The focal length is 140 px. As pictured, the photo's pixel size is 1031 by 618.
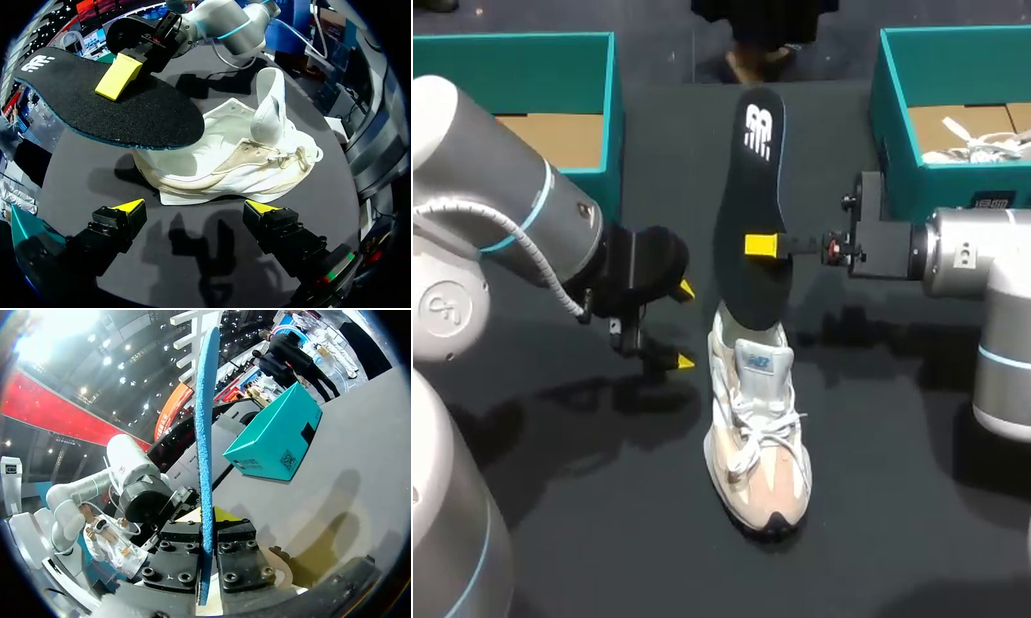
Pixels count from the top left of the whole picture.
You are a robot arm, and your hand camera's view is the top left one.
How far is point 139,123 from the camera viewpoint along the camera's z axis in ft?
0.300

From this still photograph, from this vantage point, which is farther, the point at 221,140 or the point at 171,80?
the point at 171,80

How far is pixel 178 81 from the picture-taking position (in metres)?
0.399

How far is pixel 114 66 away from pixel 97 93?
0.026 metres

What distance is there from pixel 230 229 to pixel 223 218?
0.068ft

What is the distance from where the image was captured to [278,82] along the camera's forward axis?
0.084 metres

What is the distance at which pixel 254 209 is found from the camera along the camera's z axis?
0.090 meters

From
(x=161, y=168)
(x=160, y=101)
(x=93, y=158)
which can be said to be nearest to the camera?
(x=160, y=101)

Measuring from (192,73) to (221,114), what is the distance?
0.360 meters

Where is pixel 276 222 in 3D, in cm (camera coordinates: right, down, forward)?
(4.6, 4.2, 6.4)

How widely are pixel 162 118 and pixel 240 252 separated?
0.199 m

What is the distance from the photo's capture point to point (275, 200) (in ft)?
0.617

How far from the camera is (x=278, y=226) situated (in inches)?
2.52

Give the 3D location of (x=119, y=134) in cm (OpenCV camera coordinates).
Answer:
(-5.4, -1.2, 7.9)

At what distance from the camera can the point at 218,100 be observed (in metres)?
0.327

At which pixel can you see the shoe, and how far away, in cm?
[237, 161], 12.4 cm

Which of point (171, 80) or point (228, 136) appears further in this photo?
point (171, 80)

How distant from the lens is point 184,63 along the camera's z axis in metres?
0.497
